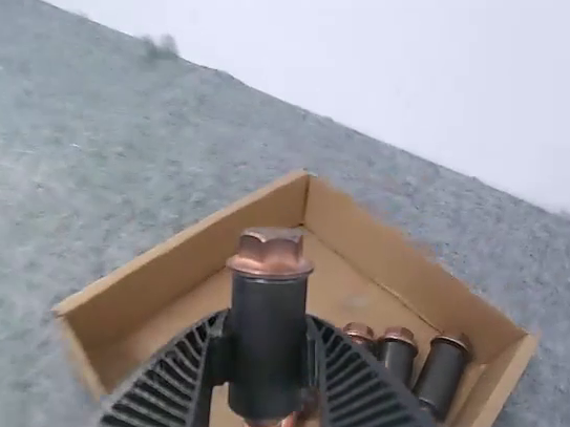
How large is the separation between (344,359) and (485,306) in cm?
14.9

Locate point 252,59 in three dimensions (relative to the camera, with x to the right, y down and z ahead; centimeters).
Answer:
(-2.7, -12.7, 39.6)

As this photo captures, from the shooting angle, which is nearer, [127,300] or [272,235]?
[272,235]

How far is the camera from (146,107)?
368 mm

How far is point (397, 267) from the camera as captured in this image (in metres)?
0.250

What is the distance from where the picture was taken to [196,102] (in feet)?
1.246

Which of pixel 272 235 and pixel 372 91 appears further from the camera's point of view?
pixel 372 91

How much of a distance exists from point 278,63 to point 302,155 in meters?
0.089

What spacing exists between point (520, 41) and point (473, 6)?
35 mm

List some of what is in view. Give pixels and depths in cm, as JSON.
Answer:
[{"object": "pale wall", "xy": [421, 68], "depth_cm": 33.1}, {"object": "cardboard box", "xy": [159, 280], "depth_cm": 22.2}]

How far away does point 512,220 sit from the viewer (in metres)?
0.327

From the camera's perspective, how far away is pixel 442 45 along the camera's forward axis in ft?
1.033

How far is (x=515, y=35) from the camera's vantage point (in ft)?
0.952

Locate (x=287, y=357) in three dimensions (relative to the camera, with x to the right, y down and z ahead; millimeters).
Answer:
(1, 34, 112)

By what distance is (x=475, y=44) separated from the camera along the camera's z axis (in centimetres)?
30.5

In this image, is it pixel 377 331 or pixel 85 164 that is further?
pixel 85 164

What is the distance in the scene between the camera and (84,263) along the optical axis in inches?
10.18

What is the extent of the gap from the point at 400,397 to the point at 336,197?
18.2 cm
